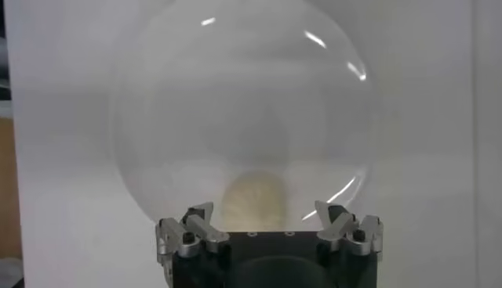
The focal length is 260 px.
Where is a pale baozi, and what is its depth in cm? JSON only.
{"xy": [252, 199], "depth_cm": 32.5}
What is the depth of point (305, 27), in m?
0.31
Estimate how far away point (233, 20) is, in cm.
30.7
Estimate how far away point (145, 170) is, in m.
0.31
